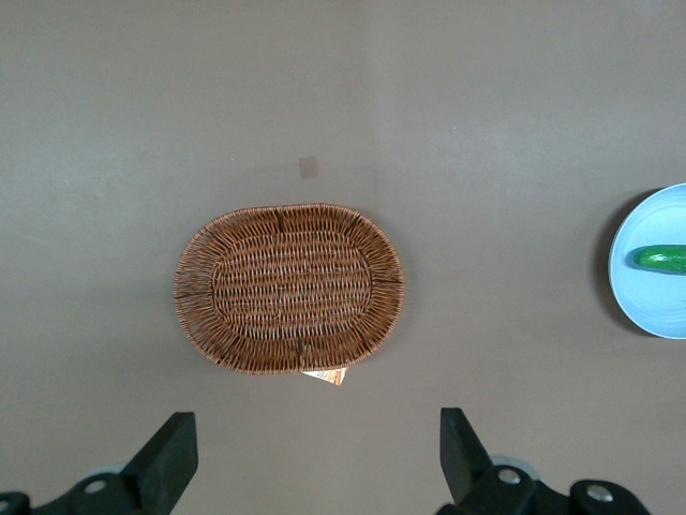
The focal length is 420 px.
Work out how far the point at (470, 98) is from the camera's viewpoint. (Unit: centimetres) No need to be exact. Answer in JSON.
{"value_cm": 55}
how far away is the point at (398, 103) from the camera in this shot
(Unit: centimetres) No need to be exact. Answer in JSON.
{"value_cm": 55}
Measure the point at (209, 488) to the point at (584, 381), straight line. (Unit: centimetres) No need to be exact. Answer in JSON.
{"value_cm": 58}
Tell me the distance from the viewpoint to the point at (209, 488). (Unit: centimetres) No need to be exact. Answer in JSON.
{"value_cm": 62}
